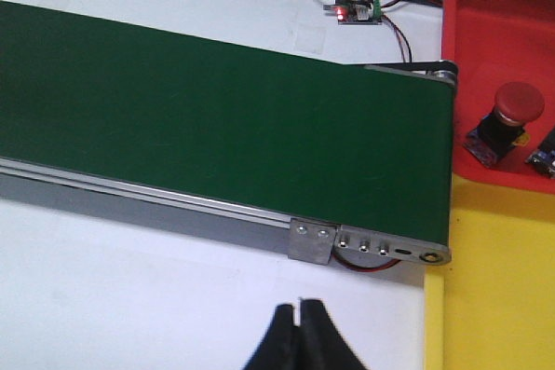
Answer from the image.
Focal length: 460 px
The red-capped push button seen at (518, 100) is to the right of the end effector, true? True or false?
true

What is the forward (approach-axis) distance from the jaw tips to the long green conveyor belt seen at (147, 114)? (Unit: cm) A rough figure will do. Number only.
26

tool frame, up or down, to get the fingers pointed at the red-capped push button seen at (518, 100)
up

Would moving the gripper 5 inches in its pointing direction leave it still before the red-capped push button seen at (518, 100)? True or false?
true

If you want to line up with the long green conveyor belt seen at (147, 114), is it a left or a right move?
left

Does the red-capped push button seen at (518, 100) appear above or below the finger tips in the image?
above

